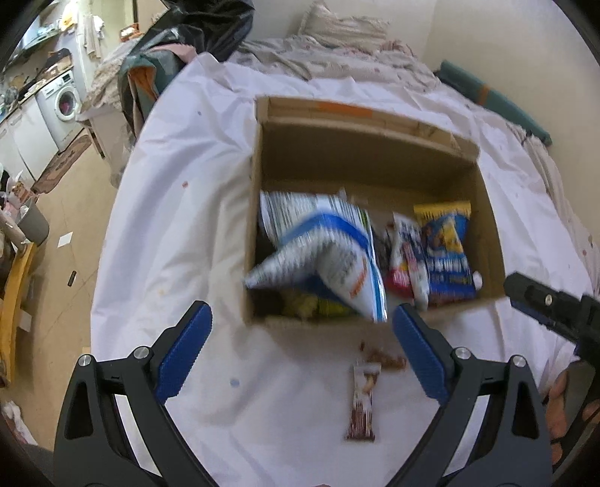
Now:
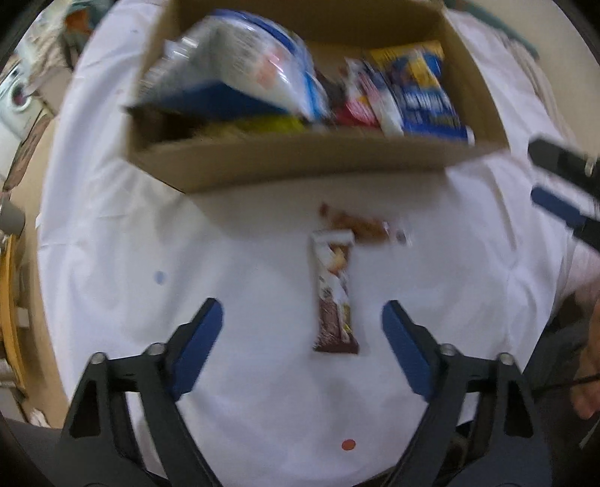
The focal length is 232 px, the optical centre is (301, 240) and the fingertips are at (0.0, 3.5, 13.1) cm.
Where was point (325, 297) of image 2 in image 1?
[357, 406]
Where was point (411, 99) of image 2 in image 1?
[439, 264]
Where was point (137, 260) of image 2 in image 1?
[213, 365]
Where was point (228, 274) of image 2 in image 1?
[290, 386]
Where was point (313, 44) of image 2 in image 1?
[368, 188]
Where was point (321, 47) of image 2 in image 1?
[374, 189]
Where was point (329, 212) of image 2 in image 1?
[366, 348]
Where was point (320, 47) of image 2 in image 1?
[373, 189]
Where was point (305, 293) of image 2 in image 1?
[342, 402]
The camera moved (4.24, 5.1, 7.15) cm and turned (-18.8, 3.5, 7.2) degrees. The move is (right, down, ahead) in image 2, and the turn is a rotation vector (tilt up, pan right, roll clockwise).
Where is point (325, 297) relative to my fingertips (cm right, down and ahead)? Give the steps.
Same point in image 1: (357, 406)
Lens distortion: too large to triangulate
Depth: about 15.0 cm
Right of the camera = (x - centre x) * depth / focal length = (325 - 301) * 15.0 / 232 = 1.6 cm
Down from the camera = (y - centre y) * depth / focal length = (297 - 240) * 15.0 / 232 = 3.7 cm
From the fingertips = (right, down, depth) - fingertips = (1.6, 3.7, 15.0) - (0.0, 3.5, 13.1) = (1.6, 0.2, 1.9) cm
Between the fingers? no
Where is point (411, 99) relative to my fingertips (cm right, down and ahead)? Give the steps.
Same point in image 1: (439, 264)
Lens distortion: too large to triangulate
Depth: about 14.8 cm
Right of the camera: about 9.0 cm
Down from the camera: about -11.6 cm
From the fingertips = (right, down, depth) - fingertips = (9.0, -11.6, 14.8) - (0.0, 3.5, 13.1) = (9.0, -15.1, 1.7) cm
Between the fingers? no
